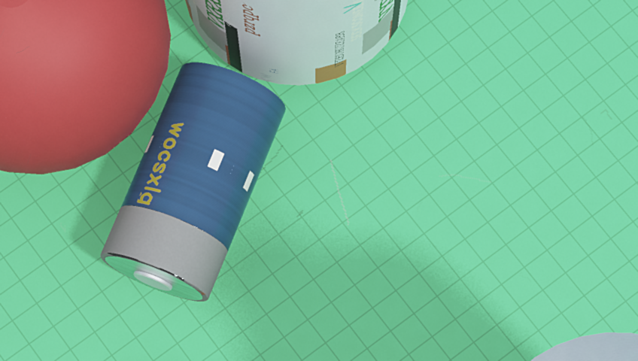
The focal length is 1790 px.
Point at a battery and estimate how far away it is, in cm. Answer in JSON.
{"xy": [194, 181], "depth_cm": 49.7}
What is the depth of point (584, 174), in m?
0.532
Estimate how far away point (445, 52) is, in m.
0.543
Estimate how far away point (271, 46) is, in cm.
50.4
